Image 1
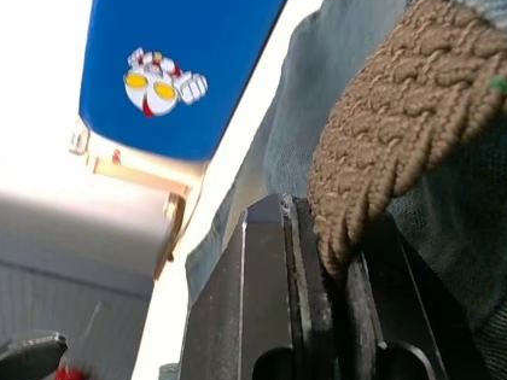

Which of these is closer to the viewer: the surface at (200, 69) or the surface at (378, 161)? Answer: Looks like the surface at (378, 161).
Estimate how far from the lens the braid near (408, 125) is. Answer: Around 6.0 cm.
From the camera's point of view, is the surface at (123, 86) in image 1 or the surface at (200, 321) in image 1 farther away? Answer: Looks like the surface at (123, 86) in image 1.
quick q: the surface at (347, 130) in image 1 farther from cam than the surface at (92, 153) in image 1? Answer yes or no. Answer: No
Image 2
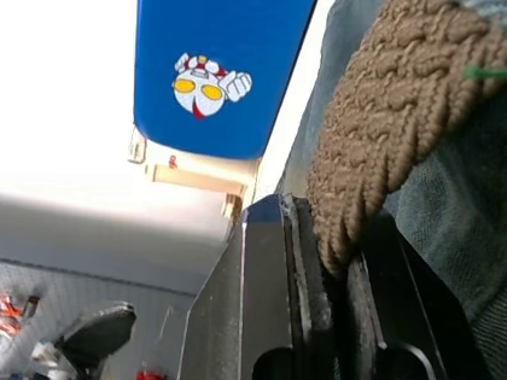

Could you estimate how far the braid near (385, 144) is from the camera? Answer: It's roughly 6.2 cm from the lens.
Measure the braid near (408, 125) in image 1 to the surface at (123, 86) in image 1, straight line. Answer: Best guess: 64.9 cm.
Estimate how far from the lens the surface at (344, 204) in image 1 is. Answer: The camera is 6.5 cm from the surface at (344, 204) in image 1.
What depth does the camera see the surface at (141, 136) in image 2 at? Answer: The depth is 82.7 cm.
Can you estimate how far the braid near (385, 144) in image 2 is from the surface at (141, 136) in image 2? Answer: Close to 79.7 cm.
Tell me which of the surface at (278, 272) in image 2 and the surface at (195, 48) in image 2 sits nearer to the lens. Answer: Pretty sure it's the surface at (278, 272) in image 2.
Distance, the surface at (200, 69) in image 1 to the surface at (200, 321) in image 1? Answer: Around 60.1 cm.
